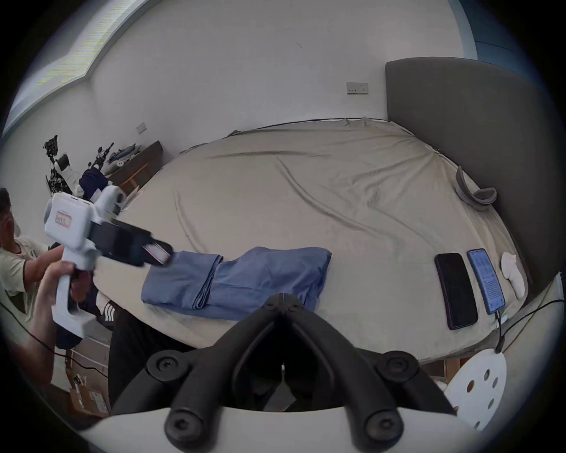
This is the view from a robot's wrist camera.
<question>Report the depth value at point [413, 307]. (in cm)</question>
<answer>20.6 cm</answer>
<question>Which sits further from the lens, point [297, 169] or point [384, 114]?</question>
<answer>point [384, 114]</answer>
<question>Work out how far point [305, 108] is from the camera's viewpoint. (in cm)</question>
<answer>111.3 cm</answer>
<question>In this picture, how far from the camera is point [228, 145], in cm?</question>
<answer>103.4 cm</answer>
<question>Compare the depth of point [220, 240] and point [291, 190]. Which is farther?</question>
<answer>point [291, 190]</answer>
<question>How far apart, point to point, are point [384, 114] and point [228, 145], in cm?</question>
<answer>125.9 cm</answer>
